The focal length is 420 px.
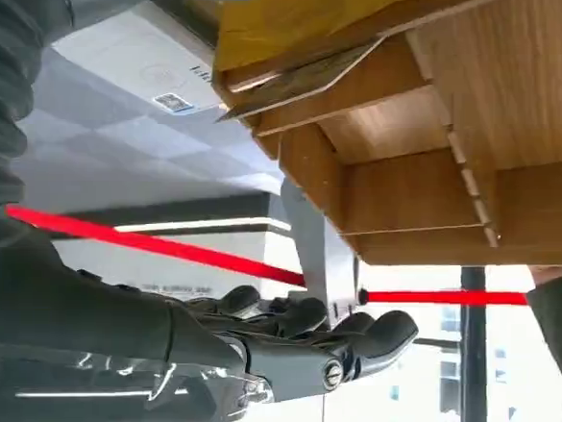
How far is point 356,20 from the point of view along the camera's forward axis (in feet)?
0.559

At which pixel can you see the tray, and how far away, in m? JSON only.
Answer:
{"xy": [512, 111], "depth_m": 0.221}

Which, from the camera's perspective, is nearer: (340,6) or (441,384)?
(340,6)

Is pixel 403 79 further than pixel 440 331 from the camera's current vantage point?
No

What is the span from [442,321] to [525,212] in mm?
3337

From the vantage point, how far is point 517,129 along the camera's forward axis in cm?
23.1

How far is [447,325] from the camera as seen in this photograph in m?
3.221

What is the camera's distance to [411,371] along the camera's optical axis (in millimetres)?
3253

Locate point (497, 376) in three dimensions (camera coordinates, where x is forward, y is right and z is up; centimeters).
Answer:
(287.7, 156.2, -119.5)

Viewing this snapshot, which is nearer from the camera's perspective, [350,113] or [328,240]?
[350,113]

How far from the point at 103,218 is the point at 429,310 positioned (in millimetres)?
3487

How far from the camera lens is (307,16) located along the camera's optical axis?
189 mm

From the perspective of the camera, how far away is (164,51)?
10.42 inches

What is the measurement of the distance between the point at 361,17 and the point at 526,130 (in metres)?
0.127

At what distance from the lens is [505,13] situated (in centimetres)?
18.1

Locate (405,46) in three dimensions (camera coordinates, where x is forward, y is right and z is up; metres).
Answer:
(0.182, 0.055, 0.073)

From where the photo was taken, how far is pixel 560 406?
8.582ft

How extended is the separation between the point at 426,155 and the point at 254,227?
322.7 centimetres
